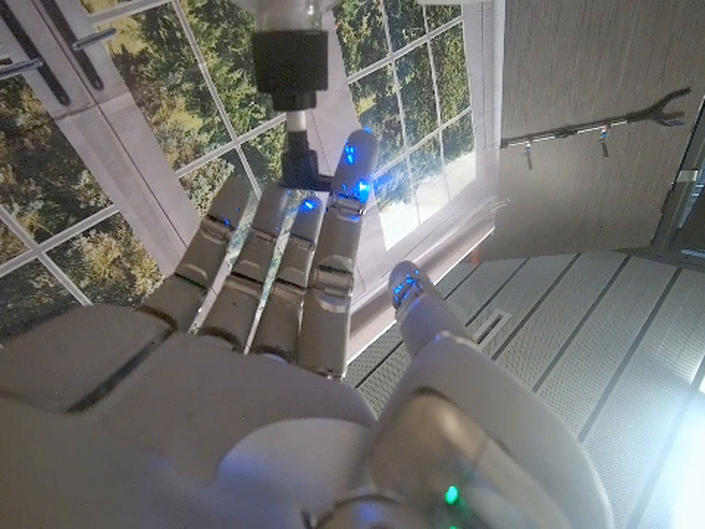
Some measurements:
In three-dimensional space, how far apart are the point at 75,300 and the point at 163,231? Tell me briefly.
Estimated: 0.5 ft.
Could you figure out which of the point at 75,300 and the point at 542,65 is farther away? Tell me briefly.
Farther: the point at 542,65
Distance between the point at 632,484 and the point at 522,269 please
Tell me briefly.
Somewhere around 3.5 ft.
What's the distance from my viewpoint to the point at 698,343? Tell me briefly.
Approximately 4.8 ft.
Could you estimate how far the point at 522,269 is from the camera? Tell me briefly.
It's 6.5 ft away.
Estimate the distance from the camera to the point at 632,484. Tell me briefly.
3.7 ft, roughly.
What's the z-distance of the point at 613,382 from the camera? Tell me briefly.
I'd say 4.6 ft.
